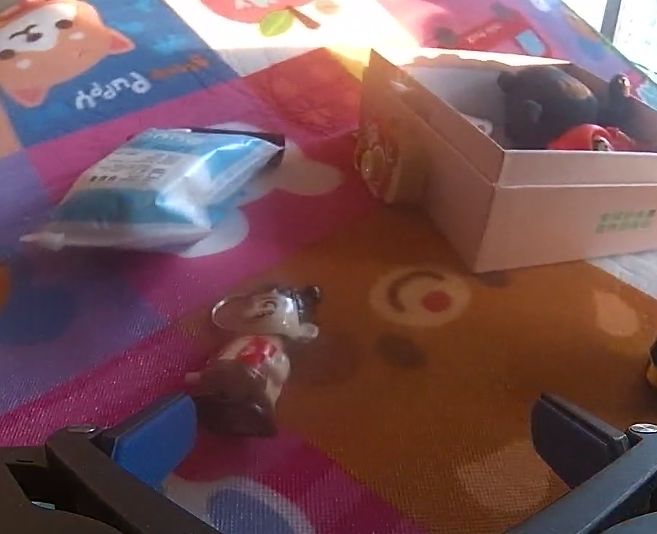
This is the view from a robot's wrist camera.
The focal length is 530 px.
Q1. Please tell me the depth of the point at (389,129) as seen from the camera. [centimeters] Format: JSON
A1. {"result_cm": 30.1}

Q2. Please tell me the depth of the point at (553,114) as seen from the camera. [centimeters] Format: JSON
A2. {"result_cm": 34.3}

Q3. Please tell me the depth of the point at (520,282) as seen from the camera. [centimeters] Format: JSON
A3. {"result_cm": 25.8}

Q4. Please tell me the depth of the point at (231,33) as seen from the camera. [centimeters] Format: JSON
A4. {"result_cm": 44.8}

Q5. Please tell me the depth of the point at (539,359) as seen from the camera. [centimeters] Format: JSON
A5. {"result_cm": 21.6}

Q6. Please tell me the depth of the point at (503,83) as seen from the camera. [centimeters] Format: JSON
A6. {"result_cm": 37.1}

